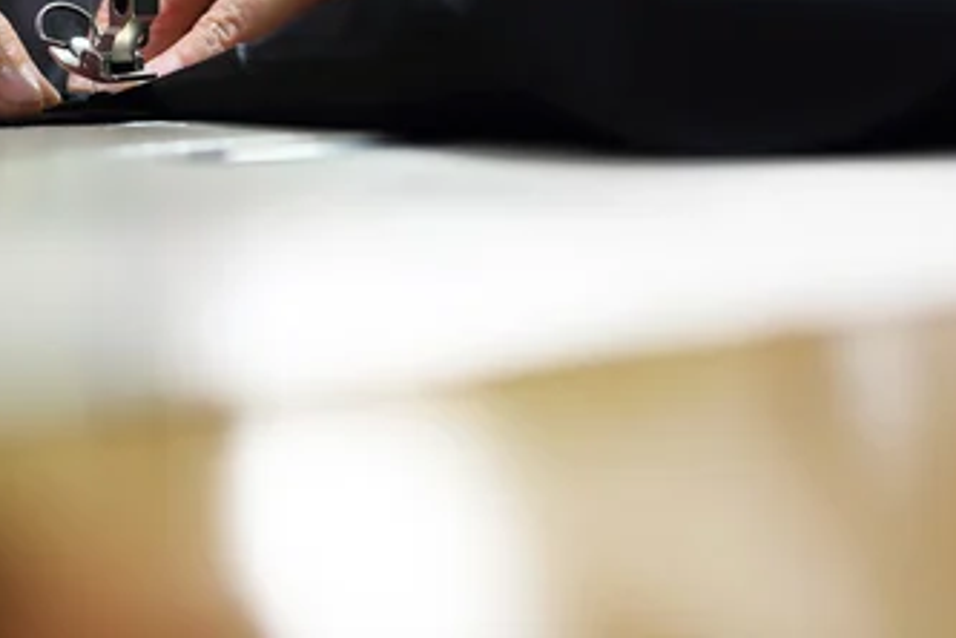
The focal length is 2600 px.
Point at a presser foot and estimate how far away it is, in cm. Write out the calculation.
Pixel: (93, 44)
Opposite edges: (38, 21), (156, 76)
Apparent size = sqrt((156 - 38)^2 + (76 - 21)^2) = 130 px
True size ≈ 3.2 cm
Distance from the camera = focal length * true size / apparent size = 2600 * 3.2 / 130 = 64.0 cm
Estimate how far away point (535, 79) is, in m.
0.52
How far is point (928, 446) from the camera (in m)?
0.39
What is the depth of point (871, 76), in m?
0.52
